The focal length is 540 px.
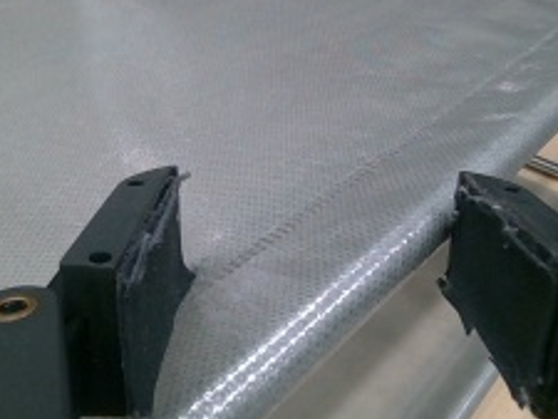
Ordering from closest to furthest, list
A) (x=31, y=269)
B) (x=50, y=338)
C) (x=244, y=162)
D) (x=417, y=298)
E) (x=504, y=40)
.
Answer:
(x=50, y=338) < (x=31, y=269) < (x=244, y=162) < (x=504, y=40) < (x=417, y=298)

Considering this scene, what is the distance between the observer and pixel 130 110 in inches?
7.81

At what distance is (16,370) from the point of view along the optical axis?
0.058m

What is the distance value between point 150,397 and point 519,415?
0.851 feet

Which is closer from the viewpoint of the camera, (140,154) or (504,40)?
(140,154)

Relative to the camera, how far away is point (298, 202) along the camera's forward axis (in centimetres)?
15.2

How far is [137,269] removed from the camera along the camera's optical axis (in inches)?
3.03

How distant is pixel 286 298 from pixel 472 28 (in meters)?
0.194

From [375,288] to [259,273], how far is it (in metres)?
0.022

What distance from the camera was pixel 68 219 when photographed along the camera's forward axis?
15.5 centimetres

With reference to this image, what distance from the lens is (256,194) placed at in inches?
6.27

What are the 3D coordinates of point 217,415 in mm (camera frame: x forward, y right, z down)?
(78, -9, 29)

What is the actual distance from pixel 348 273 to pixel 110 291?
4.4 cm

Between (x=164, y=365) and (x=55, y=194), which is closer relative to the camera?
(x=164, y=365)

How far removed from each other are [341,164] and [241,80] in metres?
0.067

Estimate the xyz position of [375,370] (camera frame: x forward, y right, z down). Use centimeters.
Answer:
(30.2, 5.3, 8.9)

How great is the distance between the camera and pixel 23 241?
0.476 feet

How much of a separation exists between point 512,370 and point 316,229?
47mm

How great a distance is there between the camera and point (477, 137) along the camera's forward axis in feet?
0.495

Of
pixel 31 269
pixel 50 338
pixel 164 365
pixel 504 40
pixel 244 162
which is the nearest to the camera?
pixel 50 338

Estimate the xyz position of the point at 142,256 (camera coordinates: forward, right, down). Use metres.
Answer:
(0.079, -0.020, 0.007)

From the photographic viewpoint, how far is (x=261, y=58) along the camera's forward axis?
22.4 centimetres

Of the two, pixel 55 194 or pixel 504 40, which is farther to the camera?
pixel 504 40
